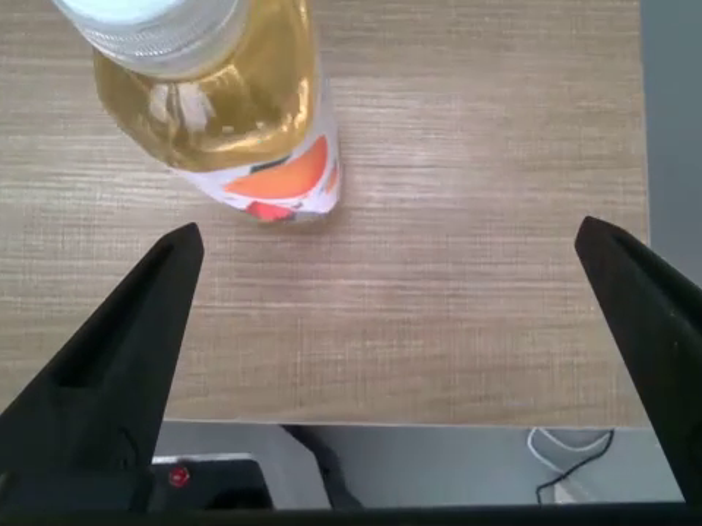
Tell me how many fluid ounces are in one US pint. One US pint is 16 US fluid ounces.
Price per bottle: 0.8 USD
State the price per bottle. 0.8 USD
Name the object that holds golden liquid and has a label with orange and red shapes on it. It is a clear bottle with a white cap.
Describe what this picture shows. A bottle of golden liquid stands on a wood-grain surface, seen between two black gripper fingers, with a grey floor and some cables below.
i need the depth for the bottle near (220, 101)
(Unit: millimetres) Leave out the unit. 120
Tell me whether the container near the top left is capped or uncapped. It is capped, with a white lid on top.
Which is further into the scene, the surface at (252, 104) or the surface at (537, 202)? surface at (537, 202)
